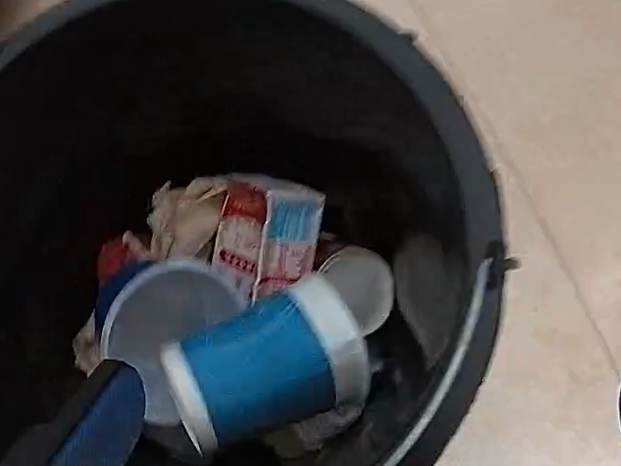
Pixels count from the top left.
If the robot shifts sideways to the camera's right, does it go away from or toward the dark round trash bin seen at [181, 73]?
Answer: away from
If the robot was trying to centre the dark round trash bin seen at [181, 73], did its aim overshoot to the right?
Answer: yes
